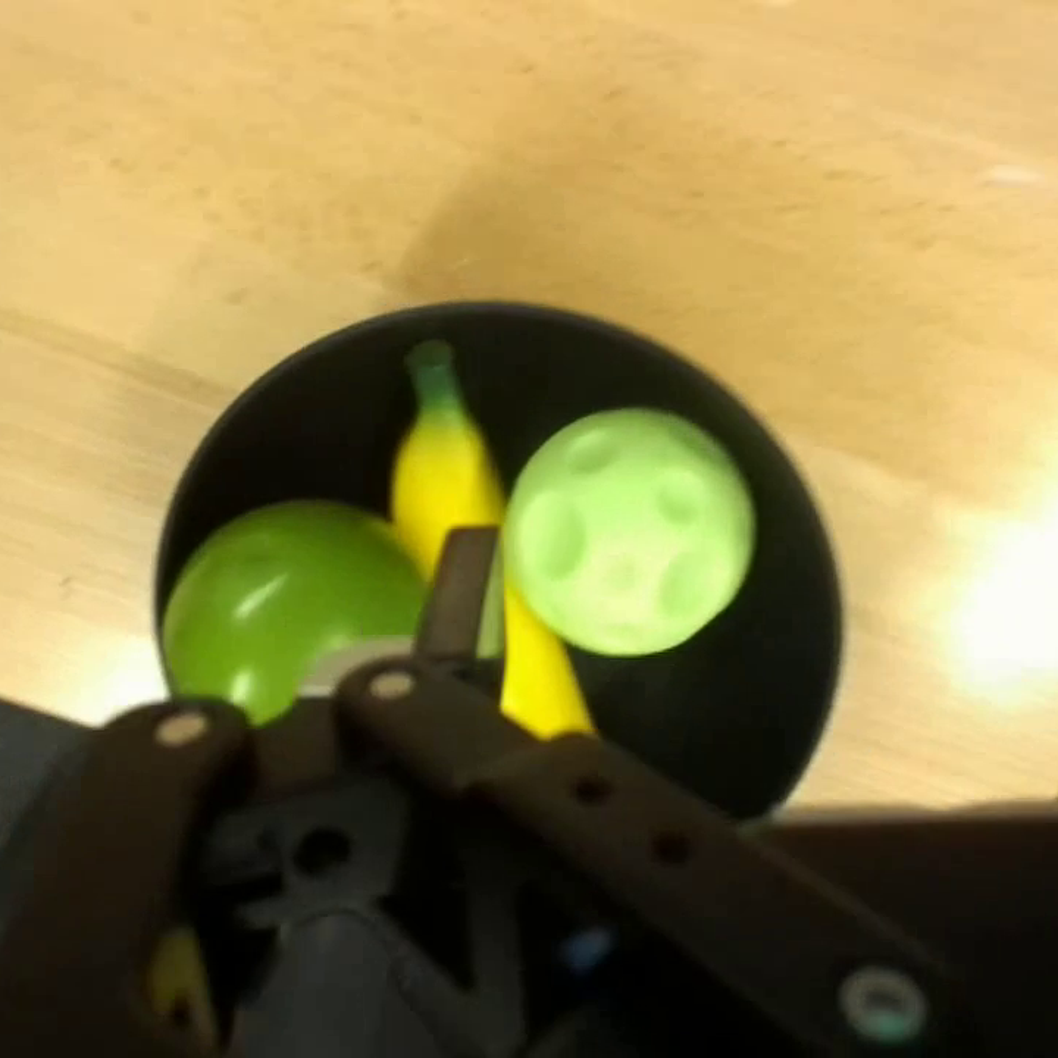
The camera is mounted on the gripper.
To put the yellow banana where the green ball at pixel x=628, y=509 is, should it go right or left in the photo?

right

If the green toy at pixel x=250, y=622 were picked up and set down at the yellow banana, which way would it have moved across the image: left or right?

right

if the fingers only open to 3 cm, is the green ball too wide for them? (Y/N)

Y

